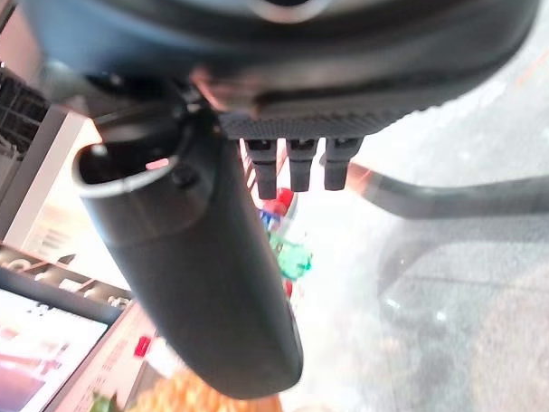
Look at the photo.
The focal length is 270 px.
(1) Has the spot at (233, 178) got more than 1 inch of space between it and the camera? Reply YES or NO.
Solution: YES
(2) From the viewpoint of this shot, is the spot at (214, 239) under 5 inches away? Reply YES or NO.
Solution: YES
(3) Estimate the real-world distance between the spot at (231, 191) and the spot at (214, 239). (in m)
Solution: Best guess: 0.012 meters.
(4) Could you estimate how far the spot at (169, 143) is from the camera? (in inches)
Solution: The spot at (169, 143) sits about 2.2 inches away.
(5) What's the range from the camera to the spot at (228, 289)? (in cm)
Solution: It's roughly 7.0 centimeters from the lens.
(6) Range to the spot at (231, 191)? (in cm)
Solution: 6.4 centimeters.
